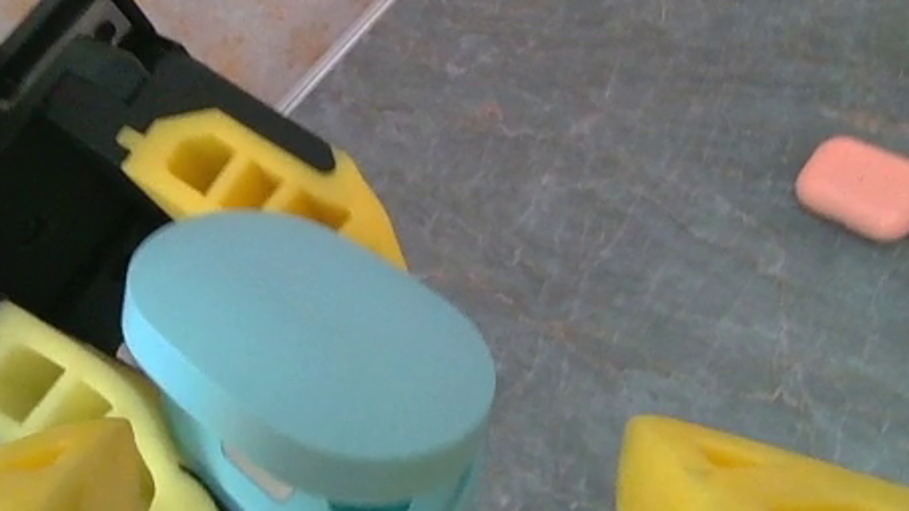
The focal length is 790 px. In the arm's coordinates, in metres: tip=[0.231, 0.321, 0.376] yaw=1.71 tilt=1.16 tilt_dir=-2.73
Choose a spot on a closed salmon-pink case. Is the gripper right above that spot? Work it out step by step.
Closed salmon-pink case: at (865, 185)
Spot straight below the gripper: (388, 459)
Offset right in the picture ≈ 0.095 m
Offset up in the picture ≈ 0.199 m
Picture right, in the arm's axes = (cos(yaw), sin(yaw)) = (cos(1.71), sin(1.71)) = (-0.139, 0.990)
Picture up, in the arm's axes = (-sin(yaw), cos(yaw)) = (-0.990, -0.139)
Move = offset right × picture right + offset up × picture up = 0.095 × (-0.139, 0.990) + 0.199 × (-0.990, -0.139) = (-0.210, 0.066) m
New position = tip + move = (0.231, 0.321) + (-0.210, 0.066) = (0.021, 0.387) m
Length of the move = √((-0.210)² + 0.066²) = 0.220 m
Lined up (within 0.02 m)? 0.220 ≥ 0.02, so no
